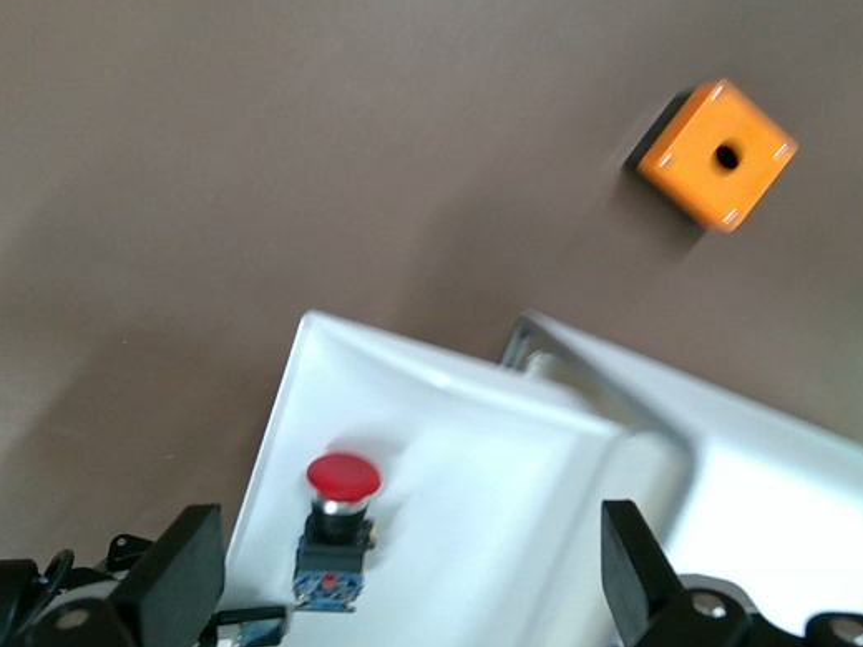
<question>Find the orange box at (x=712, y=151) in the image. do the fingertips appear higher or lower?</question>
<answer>The fingertips are lower in the image.</answer>
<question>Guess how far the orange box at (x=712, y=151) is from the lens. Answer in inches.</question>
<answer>Around 17.5in.</answer>
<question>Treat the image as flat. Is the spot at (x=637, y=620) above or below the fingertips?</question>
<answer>In the image, the spot at (x=637, y=620) is below the fingertips.</answer>
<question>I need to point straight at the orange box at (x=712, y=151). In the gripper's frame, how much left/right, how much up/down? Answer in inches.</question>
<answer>Go 7.6in right and 4.5in up.</answer>
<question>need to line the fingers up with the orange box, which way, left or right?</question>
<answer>For the orange box, it's right.</answer>
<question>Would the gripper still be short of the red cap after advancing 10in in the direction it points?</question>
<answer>no</answer>
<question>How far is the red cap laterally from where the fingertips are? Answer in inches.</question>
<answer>Roughly 1.9in left for the red cap.</answer>
